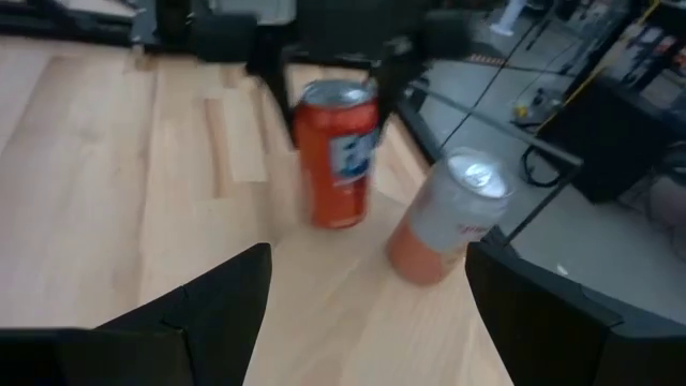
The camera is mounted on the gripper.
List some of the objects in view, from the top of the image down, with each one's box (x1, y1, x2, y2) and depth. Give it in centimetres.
silver and red can: [295, 79, 378, 228], 25.3 cm
silver and red can: [387, 148, 512, 285], 26.3 cm

